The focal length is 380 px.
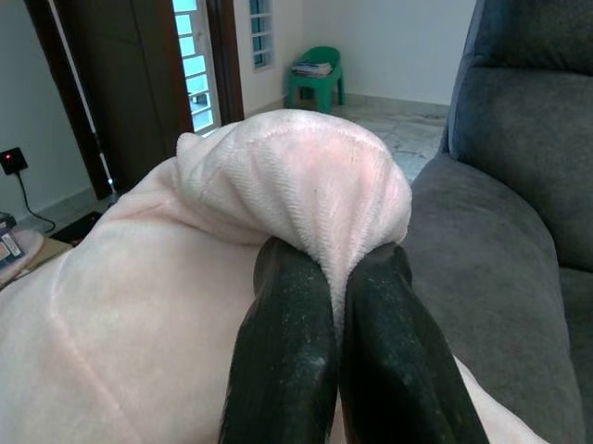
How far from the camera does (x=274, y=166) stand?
7.6cm

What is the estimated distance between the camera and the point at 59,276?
122 mm

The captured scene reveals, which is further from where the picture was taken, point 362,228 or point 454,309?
point 454,309

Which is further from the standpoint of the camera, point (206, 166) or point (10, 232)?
point (10, 232)

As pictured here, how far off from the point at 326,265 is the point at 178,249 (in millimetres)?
65

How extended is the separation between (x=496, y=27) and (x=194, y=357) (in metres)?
0.740

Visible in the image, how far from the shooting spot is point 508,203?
611 millimetres

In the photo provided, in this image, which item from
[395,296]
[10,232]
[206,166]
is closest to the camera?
[395,296]

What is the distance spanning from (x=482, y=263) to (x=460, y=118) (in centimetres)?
35.4

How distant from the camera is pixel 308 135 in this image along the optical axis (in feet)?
0.261

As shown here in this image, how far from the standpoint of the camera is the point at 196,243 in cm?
11.7

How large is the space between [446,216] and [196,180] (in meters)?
0.496

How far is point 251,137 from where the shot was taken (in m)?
0.082

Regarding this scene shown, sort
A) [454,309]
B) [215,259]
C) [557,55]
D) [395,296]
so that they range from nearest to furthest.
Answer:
1. [395,296]
2. [215,259]
3. [454,309]
4. [557,55]

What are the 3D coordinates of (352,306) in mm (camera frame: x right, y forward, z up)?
(9, 64, -15)

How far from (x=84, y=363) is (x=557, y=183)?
0.708 meters

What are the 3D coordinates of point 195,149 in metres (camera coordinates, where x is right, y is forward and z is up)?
(-0.030, 0.111, 0.022)

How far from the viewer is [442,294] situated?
15.45 inches

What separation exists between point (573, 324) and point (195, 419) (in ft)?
1.999

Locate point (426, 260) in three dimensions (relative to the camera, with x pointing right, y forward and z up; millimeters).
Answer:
(151, 439, -45)

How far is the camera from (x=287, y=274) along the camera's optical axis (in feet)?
0.217

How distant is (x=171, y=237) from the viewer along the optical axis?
0.120m

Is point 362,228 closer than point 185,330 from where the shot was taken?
Yes
